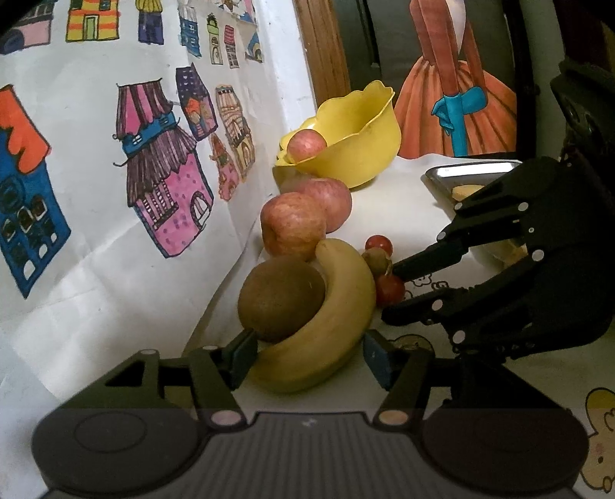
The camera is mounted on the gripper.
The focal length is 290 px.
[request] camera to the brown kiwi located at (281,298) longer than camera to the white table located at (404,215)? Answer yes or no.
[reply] no
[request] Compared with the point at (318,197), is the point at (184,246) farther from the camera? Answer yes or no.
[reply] no
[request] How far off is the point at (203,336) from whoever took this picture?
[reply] 17.8 centimetres
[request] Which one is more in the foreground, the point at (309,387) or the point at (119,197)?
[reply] the point at (119,197)
